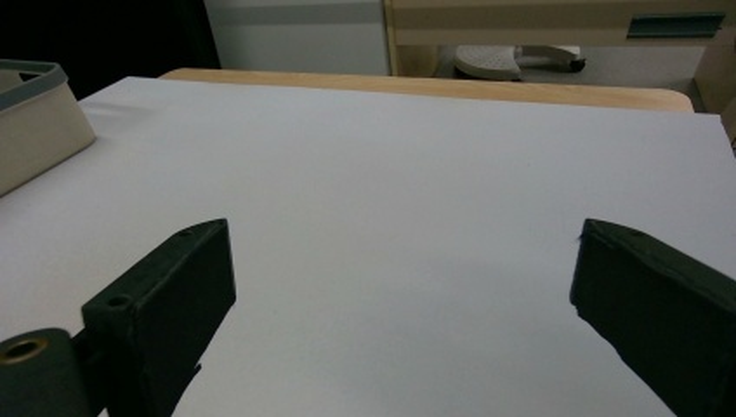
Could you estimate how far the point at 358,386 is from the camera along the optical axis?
0.622 feet

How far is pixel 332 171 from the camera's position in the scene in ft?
1.12

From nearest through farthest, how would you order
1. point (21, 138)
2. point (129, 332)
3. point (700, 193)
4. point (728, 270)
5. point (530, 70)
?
point (129, 332)
point (728, 270)
point (700, 193)
point (21, 138)
point (530, 70)

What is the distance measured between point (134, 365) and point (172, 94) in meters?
0.59

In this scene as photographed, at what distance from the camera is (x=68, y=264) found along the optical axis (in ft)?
0.96

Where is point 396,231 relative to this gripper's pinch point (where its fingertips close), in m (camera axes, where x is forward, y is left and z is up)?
(0.157, -0.012, -0.011)

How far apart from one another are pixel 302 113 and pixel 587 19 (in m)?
1.19

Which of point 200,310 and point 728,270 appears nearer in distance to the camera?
point 200,310

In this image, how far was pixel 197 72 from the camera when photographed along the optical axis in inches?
27.25

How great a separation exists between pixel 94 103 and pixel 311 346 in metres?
0.58

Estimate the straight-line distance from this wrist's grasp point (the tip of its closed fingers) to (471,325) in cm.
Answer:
12.0

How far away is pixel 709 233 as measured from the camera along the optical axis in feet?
0.76

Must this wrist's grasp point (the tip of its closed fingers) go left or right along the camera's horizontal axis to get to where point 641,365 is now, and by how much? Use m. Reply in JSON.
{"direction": "right", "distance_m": 0.046}

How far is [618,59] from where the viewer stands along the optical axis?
1.80m

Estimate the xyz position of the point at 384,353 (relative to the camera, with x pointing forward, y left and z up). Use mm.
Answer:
(201, -9, -78)

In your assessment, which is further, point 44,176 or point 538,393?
point 44,176

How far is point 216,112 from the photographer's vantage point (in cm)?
48.2

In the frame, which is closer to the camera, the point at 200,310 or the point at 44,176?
the point at 200,310

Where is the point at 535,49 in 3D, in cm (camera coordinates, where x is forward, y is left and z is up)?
(186.4, -83.5, 78.7)

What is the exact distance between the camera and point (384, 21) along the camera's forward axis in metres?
1.43

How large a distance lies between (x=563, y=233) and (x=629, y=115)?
17.8 centimetres

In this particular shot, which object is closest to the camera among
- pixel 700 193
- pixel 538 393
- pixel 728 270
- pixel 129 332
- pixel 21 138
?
pixel 129 332

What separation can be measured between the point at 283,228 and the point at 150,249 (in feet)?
0.35

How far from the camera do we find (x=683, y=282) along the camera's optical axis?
65mm

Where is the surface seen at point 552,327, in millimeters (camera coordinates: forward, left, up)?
(198, -98, -63)

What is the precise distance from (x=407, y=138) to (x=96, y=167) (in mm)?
341

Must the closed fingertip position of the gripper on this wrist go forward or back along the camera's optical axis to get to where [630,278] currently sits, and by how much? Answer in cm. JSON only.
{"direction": "back", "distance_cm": 3.7}
